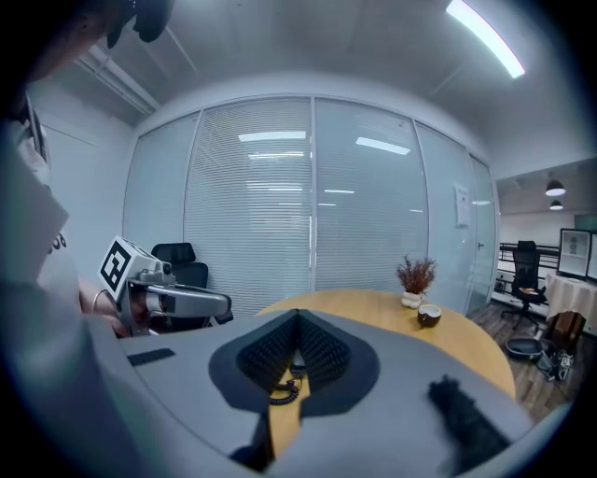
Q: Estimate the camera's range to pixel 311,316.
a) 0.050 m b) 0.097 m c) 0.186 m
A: b)
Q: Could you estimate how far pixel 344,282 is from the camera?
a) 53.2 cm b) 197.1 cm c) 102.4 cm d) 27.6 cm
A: c)
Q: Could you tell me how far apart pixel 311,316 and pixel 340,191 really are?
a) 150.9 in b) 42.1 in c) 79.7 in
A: b)
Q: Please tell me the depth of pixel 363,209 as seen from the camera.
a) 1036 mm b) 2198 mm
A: a)
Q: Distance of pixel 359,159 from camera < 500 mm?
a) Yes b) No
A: b)
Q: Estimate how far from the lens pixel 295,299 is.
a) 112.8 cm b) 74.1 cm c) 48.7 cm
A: b)
